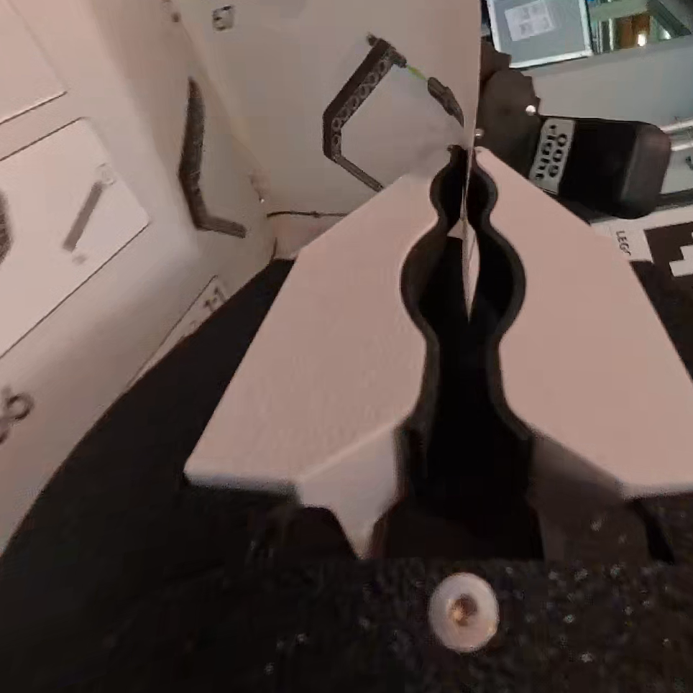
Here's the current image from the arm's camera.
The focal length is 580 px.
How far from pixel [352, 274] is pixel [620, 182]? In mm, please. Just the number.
195

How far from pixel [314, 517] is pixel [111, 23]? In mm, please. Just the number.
138

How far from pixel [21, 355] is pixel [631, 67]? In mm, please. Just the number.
4335

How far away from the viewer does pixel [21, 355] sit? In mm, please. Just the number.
122

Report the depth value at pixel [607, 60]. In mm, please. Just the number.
3403

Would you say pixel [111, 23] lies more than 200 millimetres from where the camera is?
no

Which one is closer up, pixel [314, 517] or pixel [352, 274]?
pixel [314, 517]

